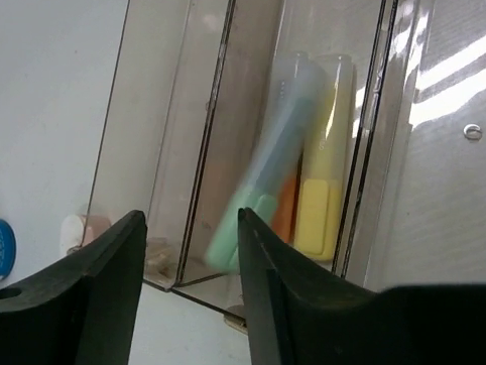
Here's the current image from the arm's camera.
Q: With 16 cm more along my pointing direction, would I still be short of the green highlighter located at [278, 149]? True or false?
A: False.
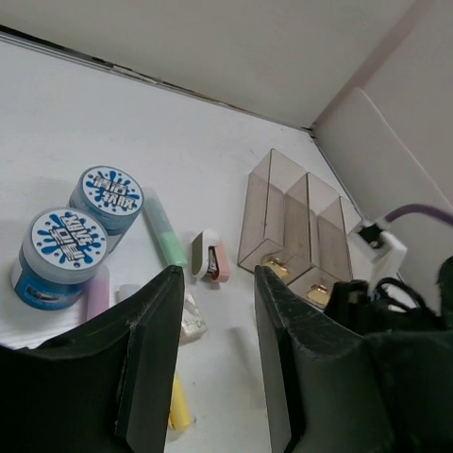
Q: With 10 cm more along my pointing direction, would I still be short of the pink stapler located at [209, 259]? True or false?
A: True.
